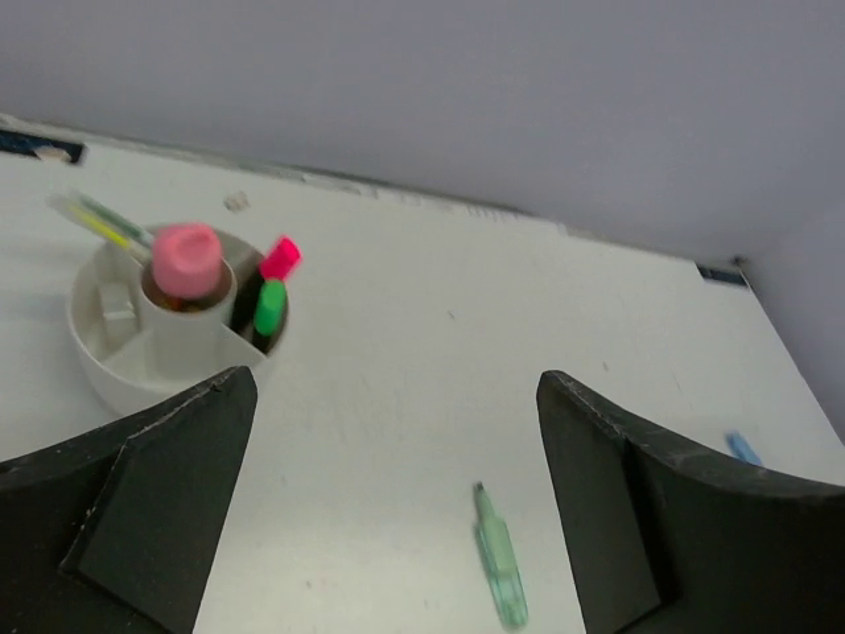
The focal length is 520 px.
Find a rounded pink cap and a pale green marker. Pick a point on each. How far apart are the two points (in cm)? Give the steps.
Rounded pink cap: at (186, 250), depth: about 32.3 cm
Pale green marker: at (491, 528), depth: about 45.0 cm
Offset in the image plane: about 30.8 cm
Depth offset = 45.0 - 32.3 = 12.7 cm
Straight-line distance = sqrt(offset in the image plane^2 + depth offset^2) = sqrt(30.8^2 + 12.7^2) = 33.3 cm
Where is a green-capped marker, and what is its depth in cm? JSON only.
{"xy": [273, 291], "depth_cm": 35.8}
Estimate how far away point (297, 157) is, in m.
0.642
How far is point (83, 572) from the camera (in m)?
0.075
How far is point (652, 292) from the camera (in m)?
0.753
